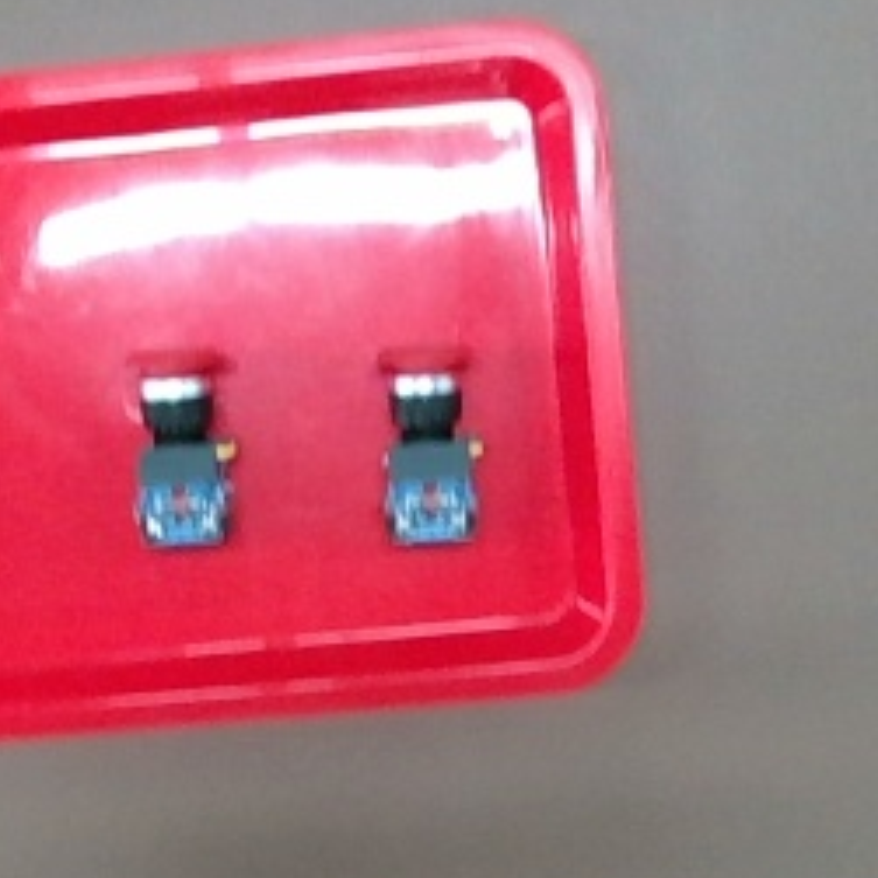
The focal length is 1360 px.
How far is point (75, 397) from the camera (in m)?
0.563
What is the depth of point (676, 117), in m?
0.545
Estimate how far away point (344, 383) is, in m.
0.559
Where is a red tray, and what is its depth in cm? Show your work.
Pixel: (295, 215)
Edge pixels: (174, 57), (245, 711)
Size in pixels = sqrt((245 - 174)**2 + (711 - 57)**2) = 658 px
True size ~ 25.8 cm
Distance from the camera = focal length * true size / size in pixels = 1360 * 25.8 / 658 = 53.3 cm
